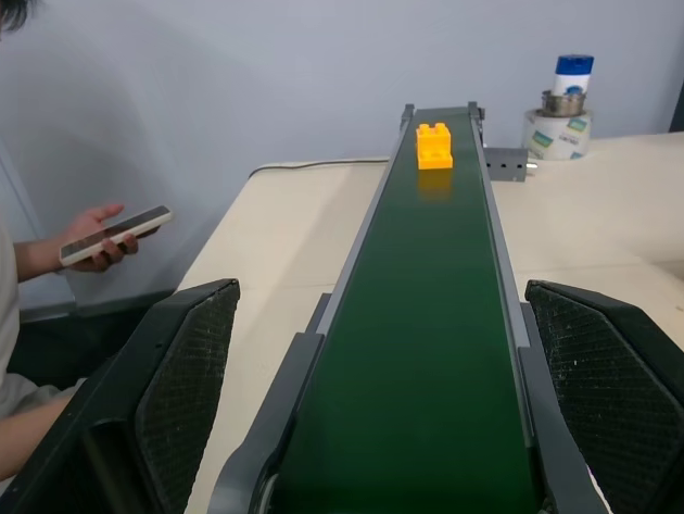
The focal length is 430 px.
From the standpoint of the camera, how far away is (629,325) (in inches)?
2.84

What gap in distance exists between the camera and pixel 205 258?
1.509 feet

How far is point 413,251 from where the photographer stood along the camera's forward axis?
24.7 centimetres

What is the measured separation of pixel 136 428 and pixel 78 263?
0.737 m

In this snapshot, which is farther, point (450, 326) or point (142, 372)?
point (450, 326)

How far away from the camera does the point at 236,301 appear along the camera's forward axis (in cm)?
10.8

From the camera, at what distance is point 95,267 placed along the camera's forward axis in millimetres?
685

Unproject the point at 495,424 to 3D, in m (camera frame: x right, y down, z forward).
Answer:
(0.048, 0.052, 0.133)

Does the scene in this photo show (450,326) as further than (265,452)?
Yes

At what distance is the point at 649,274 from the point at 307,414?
0.341 m

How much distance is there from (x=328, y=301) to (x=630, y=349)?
153 mm

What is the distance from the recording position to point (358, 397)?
0.150m

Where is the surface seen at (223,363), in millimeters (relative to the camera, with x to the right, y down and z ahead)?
(-26, 23, 93)

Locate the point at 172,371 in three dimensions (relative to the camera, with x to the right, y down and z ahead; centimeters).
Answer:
(-2.6, 1.8, 6.7)

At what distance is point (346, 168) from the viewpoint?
0.663 metres

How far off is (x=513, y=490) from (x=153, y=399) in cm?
9.7

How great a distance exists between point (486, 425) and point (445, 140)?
0.311 m

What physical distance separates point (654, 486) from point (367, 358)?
0.374 ft

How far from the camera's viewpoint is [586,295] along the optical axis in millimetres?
84

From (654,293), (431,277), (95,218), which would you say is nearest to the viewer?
(431,277)

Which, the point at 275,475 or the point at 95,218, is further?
the point at 95,218

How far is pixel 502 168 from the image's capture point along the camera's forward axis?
0.553 meters

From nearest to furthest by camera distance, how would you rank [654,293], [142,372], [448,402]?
[142,372] → [448,402] → [654,293]
